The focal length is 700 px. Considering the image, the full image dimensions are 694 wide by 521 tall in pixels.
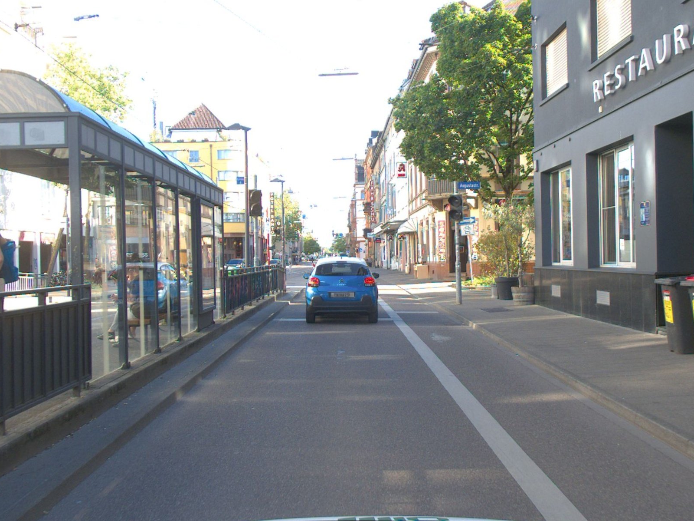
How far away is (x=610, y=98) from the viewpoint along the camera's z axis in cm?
1378

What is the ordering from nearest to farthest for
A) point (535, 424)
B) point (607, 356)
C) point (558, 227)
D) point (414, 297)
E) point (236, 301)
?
point (535, 424), point (607, 356), point (236, 301), point (558, 227), point (414, 297)

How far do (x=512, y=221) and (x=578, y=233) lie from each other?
12.0ft

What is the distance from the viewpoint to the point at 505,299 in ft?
68.2

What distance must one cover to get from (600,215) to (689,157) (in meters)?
3.24

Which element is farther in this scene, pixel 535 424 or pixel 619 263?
pixel 619 263

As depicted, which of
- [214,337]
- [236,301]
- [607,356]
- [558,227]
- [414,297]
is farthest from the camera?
[414,297]

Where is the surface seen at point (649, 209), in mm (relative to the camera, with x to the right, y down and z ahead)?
(5243, -845, 12088)

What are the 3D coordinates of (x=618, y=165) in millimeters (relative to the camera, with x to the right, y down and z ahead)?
(5509, -1827, 14109)

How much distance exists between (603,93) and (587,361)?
661cm

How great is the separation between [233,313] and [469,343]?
5.68 m

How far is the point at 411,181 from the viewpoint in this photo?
50.6 meters

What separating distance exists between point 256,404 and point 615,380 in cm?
410

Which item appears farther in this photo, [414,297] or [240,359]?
[414,297]

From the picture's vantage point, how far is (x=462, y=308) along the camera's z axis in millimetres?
18474

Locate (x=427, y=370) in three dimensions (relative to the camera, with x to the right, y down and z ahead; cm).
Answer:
(107, 140, 933)

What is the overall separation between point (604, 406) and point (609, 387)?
514 mm

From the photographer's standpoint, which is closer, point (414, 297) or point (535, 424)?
point (535, 424)

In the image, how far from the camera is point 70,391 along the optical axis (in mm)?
5959

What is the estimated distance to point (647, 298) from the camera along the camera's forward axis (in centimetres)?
1223

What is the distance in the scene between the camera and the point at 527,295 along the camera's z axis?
18.9 metres

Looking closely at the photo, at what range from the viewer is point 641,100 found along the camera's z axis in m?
12.3

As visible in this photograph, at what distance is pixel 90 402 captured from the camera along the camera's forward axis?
6.18m
